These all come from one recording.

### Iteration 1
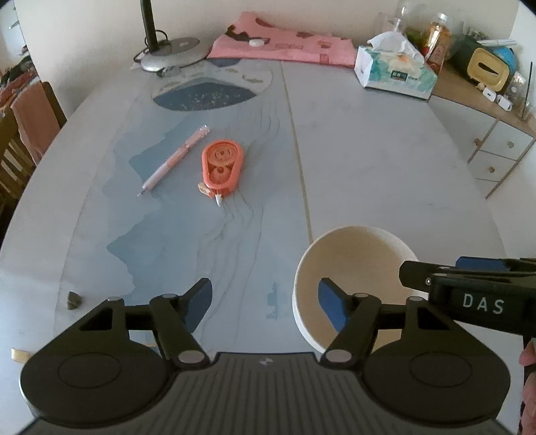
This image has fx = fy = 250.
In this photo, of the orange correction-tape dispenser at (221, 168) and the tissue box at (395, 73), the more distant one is the tissue box.

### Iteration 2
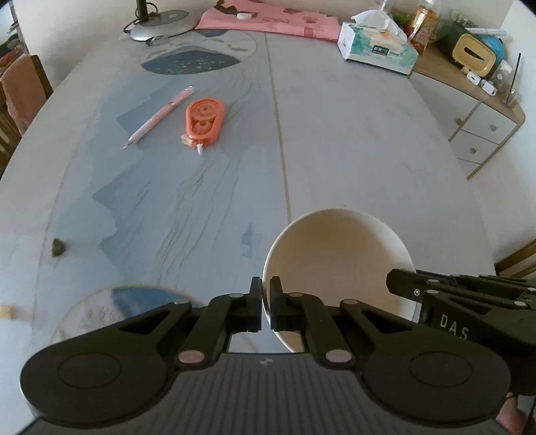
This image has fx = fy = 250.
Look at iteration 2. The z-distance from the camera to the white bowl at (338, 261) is 18cm.
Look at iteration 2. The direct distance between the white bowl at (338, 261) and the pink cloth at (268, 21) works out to 59cm.
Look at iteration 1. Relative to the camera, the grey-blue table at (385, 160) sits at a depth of 32cm.
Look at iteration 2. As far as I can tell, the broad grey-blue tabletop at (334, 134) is 31cm from the camera.
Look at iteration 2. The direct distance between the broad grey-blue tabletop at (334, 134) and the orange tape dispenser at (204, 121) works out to 17cm.
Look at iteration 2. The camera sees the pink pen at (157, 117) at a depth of 29cm.
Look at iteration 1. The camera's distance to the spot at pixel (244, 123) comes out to 35cm.
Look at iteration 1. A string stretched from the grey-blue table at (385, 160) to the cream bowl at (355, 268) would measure 20cm.
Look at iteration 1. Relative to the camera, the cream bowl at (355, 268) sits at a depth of 20cm.
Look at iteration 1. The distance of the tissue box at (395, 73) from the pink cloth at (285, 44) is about 29cm.
